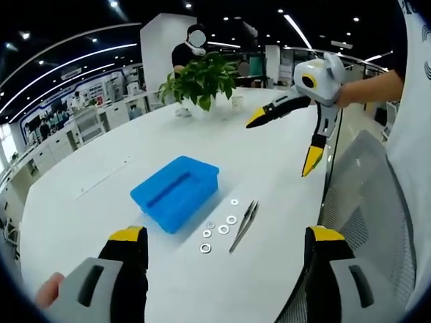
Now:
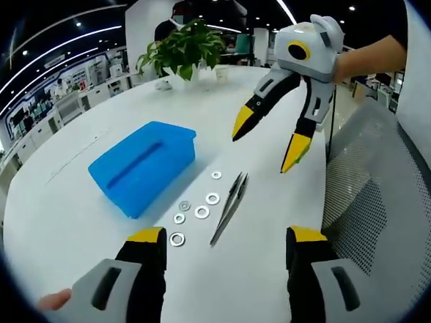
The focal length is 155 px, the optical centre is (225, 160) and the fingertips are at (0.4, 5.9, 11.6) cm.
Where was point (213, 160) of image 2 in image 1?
[232, 189]
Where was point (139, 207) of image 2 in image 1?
[176, 225]
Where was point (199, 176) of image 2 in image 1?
[221, 203]
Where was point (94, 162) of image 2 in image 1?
[135, 189]
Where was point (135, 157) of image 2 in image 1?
[168, 184]
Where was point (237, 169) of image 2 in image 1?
[251, 197]
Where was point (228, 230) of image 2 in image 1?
[242, 242]
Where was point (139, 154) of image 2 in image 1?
[171, 181]
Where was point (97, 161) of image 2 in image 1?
[137, 187]
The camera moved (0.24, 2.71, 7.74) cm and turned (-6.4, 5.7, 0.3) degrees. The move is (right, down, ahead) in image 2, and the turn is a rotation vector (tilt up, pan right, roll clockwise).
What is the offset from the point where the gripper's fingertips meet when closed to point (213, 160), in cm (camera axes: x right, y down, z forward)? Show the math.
Same point in image 1: (232, 189)
Lens distortion: too large to triangulate
Depth by eye ≈ 27.2 cm
Right of the camera = (x - centre x) · depth / focal length = (213 - 225) · 27.2 / 155 = -2.1 cm
Down from the camera = (y - centre y) · depth / focal length = (160 - 160) · 27.2 / 155 = 0.0 cm
From the fingertips = (right, down, depth) - fingertips = (-2.1, 0.0, 27.2) - (0.4, 5.9, 11.6) = (-2.5, -5.9, 15.6) cm
Between the fingers? no
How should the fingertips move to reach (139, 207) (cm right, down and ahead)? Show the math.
Same point in image 1: (176, 225)
Lens distortion: too large to triangulate
Depth by eye ≈ 17.9 cm
Right of the camera ≈ -11.5 cm
Down from the camera ≈ 6.3 cm
From the fingertips = (right, down, depth) - fingertips = (-11.5, 6.3, 17.9) - (0.4, 5.9, 11.6) = (-11.9, 0.4, 6.3) cm
Between the fingers? no
